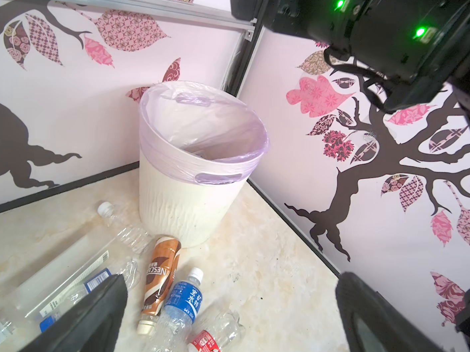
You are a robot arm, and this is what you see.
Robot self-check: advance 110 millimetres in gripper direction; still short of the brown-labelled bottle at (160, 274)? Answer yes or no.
Yes
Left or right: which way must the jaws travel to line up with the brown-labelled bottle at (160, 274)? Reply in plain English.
To line up with the brown-labelled bottle at (160, 274), the gripper must shift left.
